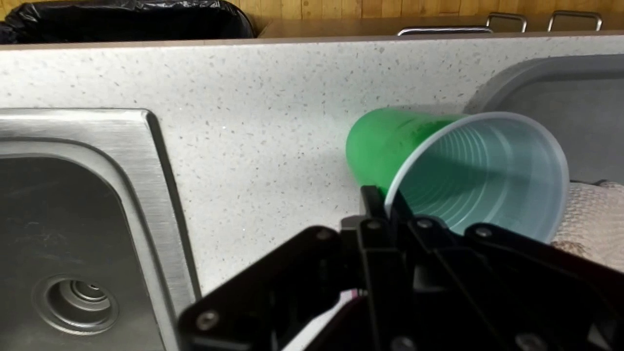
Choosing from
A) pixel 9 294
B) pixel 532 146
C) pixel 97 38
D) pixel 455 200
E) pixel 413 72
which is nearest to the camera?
pixel 532 146

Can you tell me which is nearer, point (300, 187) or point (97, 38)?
point (300, 187)

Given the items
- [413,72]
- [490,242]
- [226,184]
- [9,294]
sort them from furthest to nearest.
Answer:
1. [9,294]
2. [226,184]
3. [413,72]
4. [490,242]

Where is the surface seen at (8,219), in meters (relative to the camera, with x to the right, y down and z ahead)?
(-0.272, 0.039, 0.318)

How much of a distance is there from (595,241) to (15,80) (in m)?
0.45

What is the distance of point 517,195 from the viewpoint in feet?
0.66

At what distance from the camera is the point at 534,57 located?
0.27 m

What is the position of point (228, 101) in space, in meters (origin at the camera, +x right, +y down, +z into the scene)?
(-0.064, -0.056, 0.269)

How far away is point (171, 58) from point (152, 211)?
0.419ft

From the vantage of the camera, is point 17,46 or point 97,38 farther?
point 97,38

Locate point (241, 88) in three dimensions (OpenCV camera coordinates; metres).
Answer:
(-0.054, -0.065, 0.265)

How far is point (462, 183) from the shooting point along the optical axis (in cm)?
22.5

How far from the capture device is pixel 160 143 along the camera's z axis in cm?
27.9

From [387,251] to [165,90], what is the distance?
0.22 meters

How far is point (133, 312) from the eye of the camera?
37.8cm

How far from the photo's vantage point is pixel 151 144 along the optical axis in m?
0.27

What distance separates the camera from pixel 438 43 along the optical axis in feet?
0.85

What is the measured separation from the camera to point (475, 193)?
21.9 centimetres

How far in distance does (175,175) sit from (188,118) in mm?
52

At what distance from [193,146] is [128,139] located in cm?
4.6

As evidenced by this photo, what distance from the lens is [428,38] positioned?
0.849 ft

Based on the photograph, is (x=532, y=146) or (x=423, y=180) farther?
(x=423, y=180)
